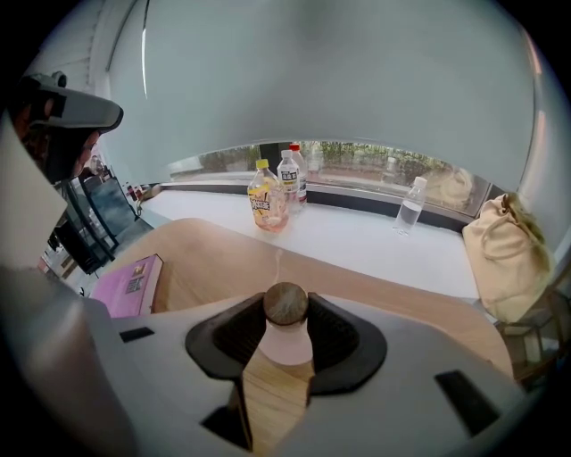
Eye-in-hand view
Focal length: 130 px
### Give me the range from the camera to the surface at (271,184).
32.0cm

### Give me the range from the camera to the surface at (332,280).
20.6cm

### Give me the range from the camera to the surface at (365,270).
26.9cm

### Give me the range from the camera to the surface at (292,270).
22.8cm

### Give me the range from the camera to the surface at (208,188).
74.4cm

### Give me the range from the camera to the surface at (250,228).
42.0cm

